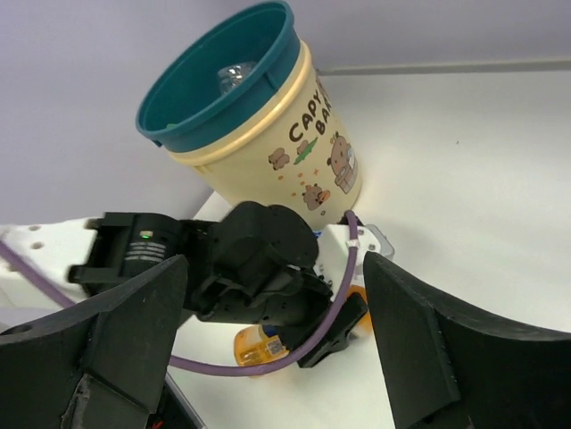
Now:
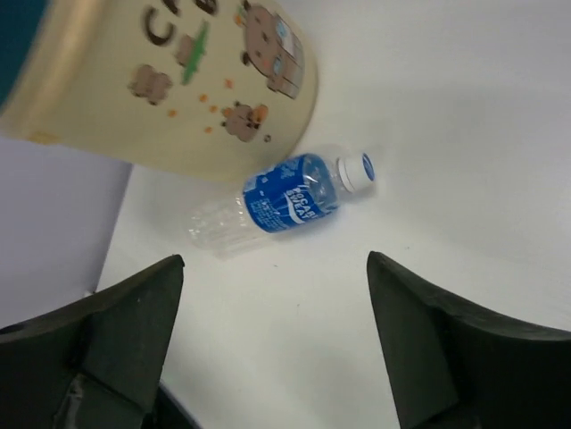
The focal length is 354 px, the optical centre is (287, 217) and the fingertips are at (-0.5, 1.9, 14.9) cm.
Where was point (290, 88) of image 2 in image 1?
[345, 187]
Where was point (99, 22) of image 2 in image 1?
[273, 123]
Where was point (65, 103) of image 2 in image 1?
[234, 154]
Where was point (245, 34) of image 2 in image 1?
[332, 149]
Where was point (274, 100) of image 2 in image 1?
[335, 190]
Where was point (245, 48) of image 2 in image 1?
[330, 156]
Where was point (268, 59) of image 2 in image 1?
[340, 166]
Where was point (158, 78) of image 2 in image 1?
[284, 156]
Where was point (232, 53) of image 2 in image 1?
[323, 156]
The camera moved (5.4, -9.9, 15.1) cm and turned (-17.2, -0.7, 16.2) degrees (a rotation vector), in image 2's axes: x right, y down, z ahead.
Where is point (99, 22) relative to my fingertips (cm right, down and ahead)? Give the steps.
In image 1: (273, 123)
Lens distortion: small
Without the rotation = (273, 123) rotated by (17.2, 0.7, -16.2) degrees = (230, 6)
Shift in x = 230 - 99 = 131 px
Pixels from centre = 230 - 287 = -57 px
Depth = (focal length * move right - pixels from centre * move ahead) / shift = (354 * 5.4 - (-57) * 15.1) / 131 = (1911.6 - (-860.7)) / 131 = 2772.3 / 131 = 21.2 cm
Right of the camera ~ -11.5 cm
Down from the camera ~ -11.8 cm
From the fingertips = (right, down, depth) - fingertips = (-11.5, -11.8, 21.2) - (-0.5, 1.9, 14.9) = (-11.0, -13.7, 6.3) cm
Would closing now pinch that exact spot? no
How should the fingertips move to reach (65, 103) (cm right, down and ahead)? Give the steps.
In image 1: (234, 154)
Lens distortion: small
Without the rotation = (234, 154) rotated by (17.2, 0.7, -16.2) degrees = (200, 56)
Shift in x = 200 - 65 = 135 px
Pixels from centre = 200 - 287 = -87 px
Depth = (focal length * move right - pixels from centre * move ahead) / shift = (354 * 5.4 - (-87) * 15.1) / 135 = (1911.6 - (-1313.7)) / 135 = 3225.3 / 135 = 23.9 cm
Right of the camera ~ -15.2 cm
Down from the camera ~ -7.8 cm
From the fingertips = (right, down, depth) - fingertips = (-15.2, -7.8, 23.9) - (-0.5, 1.9, 14.9) = (-14.7, -9.7, 9.0) cm
Would closing now pinch that exact spot? no
